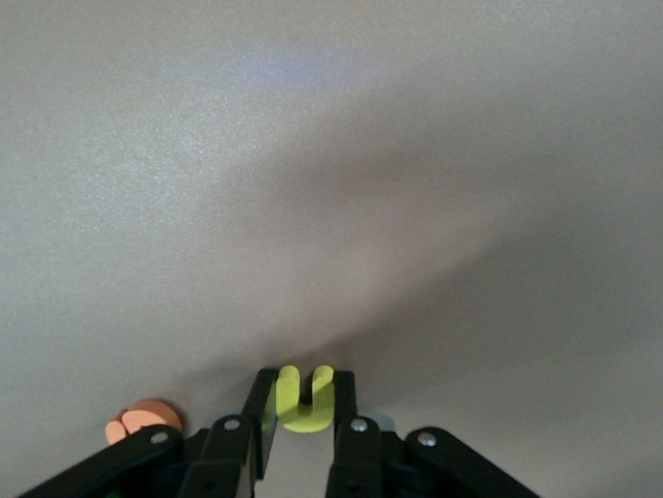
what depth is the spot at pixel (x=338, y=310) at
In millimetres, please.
153 mm
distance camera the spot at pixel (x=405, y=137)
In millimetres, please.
139 mm
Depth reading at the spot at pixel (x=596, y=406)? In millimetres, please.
161 mm
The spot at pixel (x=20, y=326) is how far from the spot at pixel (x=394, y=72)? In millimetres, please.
169 mm
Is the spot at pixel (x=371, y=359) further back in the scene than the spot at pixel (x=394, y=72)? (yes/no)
Yes
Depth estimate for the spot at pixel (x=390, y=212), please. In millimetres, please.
145 mm
